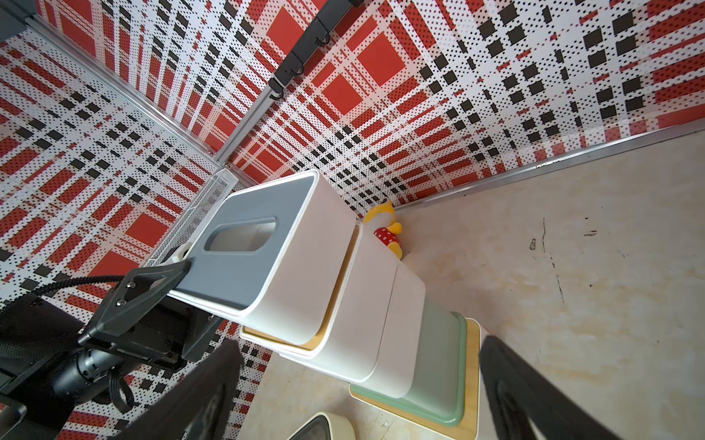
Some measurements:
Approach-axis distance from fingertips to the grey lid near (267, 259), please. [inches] 3.3
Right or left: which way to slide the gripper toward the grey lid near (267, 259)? left
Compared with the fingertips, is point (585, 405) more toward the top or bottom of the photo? bottom
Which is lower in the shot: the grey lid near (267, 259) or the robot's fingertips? the robot's fingertips
